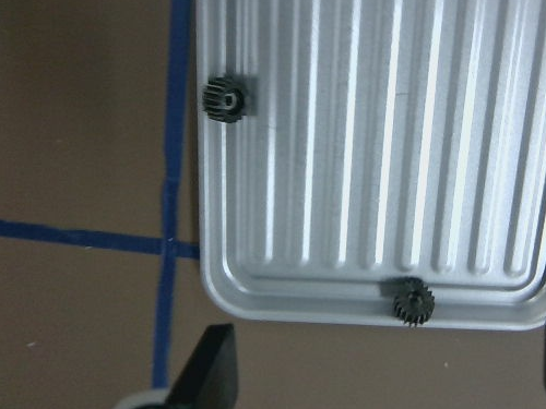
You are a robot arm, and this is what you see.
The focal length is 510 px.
Along the camera's viewing axis, the small black toothed gear at pixel (x=414, y=302) is 27.7 cm out.
From the image, the width of the small black toothed gear at pixel (x=414, y=302) is estimated at 2.1 cm.
